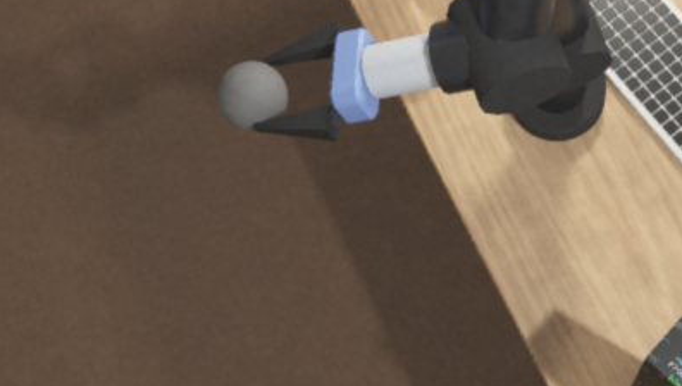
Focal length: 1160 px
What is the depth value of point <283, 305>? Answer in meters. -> 2.22
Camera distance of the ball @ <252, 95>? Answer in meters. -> 1.20
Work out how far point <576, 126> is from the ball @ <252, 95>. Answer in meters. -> 0.45
